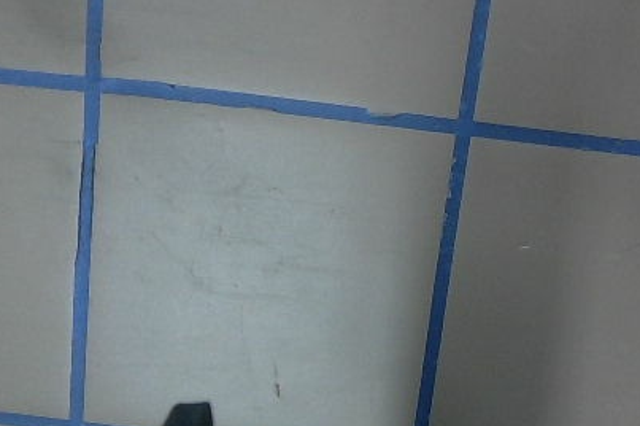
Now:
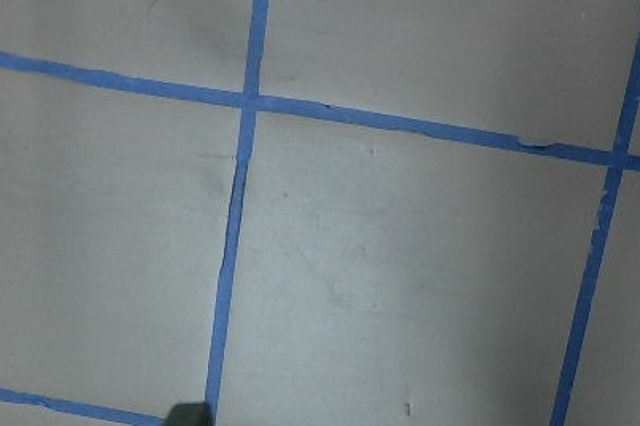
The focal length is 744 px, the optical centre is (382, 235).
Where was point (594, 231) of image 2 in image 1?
[448, 199]
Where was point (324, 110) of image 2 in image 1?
[169, 90]
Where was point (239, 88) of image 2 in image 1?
[80, 71]
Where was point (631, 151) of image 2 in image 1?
[477, 118]
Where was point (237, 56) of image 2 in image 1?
[76, 39]
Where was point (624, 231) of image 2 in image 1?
[477, 198]
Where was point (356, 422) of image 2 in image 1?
[226, 405]
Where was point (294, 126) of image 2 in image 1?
[140, 108]
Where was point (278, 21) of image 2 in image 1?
[115, 2]
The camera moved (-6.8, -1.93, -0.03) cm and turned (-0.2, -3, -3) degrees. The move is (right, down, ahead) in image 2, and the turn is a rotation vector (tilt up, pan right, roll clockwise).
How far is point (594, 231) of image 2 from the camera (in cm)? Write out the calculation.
Same point in image 1: (448, 199)
Lens distortion: small
Corrected for the turn = (448, 199) rotated by (0.2, 3, 3) degrees = (489, 201)
Shift in x = 489 − 594 = -105 px
Pixels from centre = 489 − 382 = 107 px
Depth = (focal length × move right − pixels from centre × move ahead) ÷ shift = (744 × (-6.8) − 107 × (-0.03)) ÷ (-105) = (-5059.2 − (-3.21)) ÷ (-105) = -5055.99 ÷ (-105) = 48.2 cm
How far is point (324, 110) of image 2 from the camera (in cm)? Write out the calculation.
Same point in image 1: (169, 90)
Lens distortion: small
Corrected for the turn = (169, 90) rotated by (0.2, 3, 3) degrees = (218, 79)
Shift in x = 218 − 324 = -106 px
Pixels from centre = 218 − 382 = -164 px
Depth = (focal length × move right − pixels from centre × move ahead) ÷ shift = (744 × (-6.8) − (-164) × (-0.03)) ÷ (-106) = (-5059.2 − 4.92) ÷ (-106) = -5064.12 ÷ (-106) = 47.8 cm
